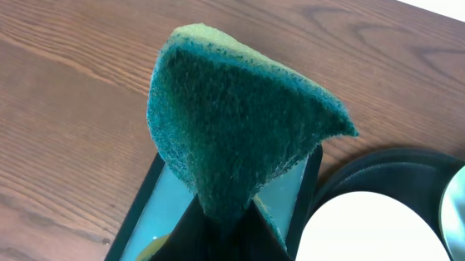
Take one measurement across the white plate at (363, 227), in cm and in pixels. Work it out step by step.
Physical size ≈ 15.0 cm
Edges: (306, 226), (428, 226)
Size in the image = 428 - 306 = 122 px
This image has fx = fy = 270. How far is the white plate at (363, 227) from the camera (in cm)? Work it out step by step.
Distance = focal length * physical size / size in the image = 270 * 15.0 / 122 = 33.2 cm
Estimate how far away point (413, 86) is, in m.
0.420
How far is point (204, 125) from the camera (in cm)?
7.4
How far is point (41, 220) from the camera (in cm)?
32.0
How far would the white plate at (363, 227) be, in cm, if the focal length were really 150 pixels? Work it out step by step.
Distance = focal length * physical size / size in the image = 150 * 15.0 / 122 = 18.4 cm
